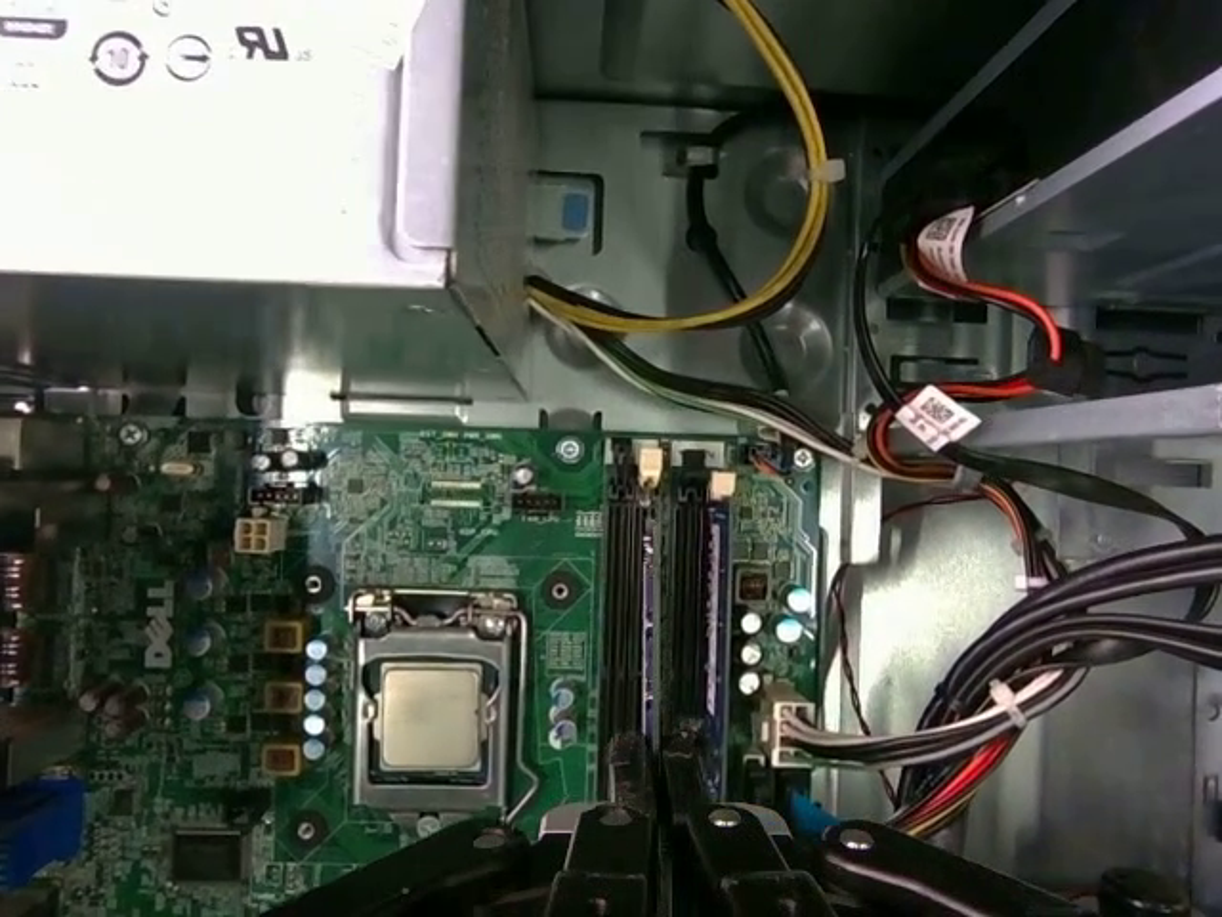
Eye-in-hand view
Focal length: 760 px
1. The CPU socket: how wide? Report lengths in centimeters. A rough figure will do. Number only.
5
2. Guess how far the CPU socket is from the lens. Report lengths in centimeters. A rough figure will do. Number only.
23
